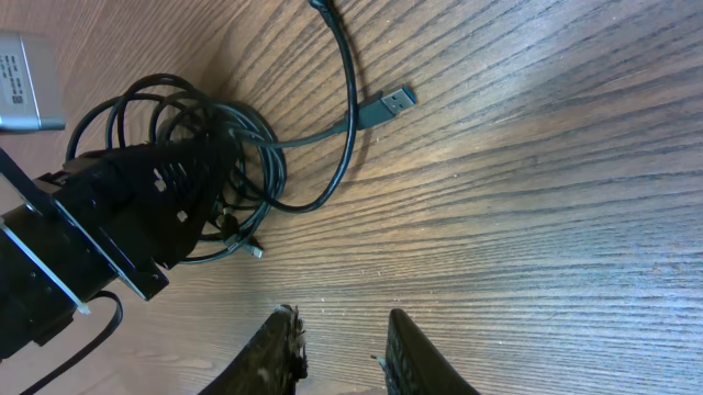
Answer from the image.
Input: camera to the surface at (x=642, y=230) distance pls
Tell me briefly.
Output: Its depth is about 144 mm.
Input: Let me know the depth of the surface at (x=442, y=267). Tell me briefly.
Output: I'd estimate 204 mm.
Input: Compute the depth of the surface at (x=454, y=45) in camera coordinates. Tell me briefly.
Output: It's about 161 mm away.
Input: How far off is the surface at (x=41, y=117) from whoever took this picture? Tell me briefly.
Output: It's about 157 mm away.
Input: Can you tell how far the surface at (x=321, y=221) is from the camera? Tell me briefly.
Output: It's about 246 mm away.
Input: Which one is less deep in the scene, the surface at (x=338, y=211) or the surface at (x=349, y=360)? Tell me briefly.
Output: The surface at (x=338, y=211), I think.
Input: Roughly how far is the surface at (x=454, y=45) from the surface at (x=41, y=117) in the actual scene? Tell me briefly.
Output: roughly 188 mm
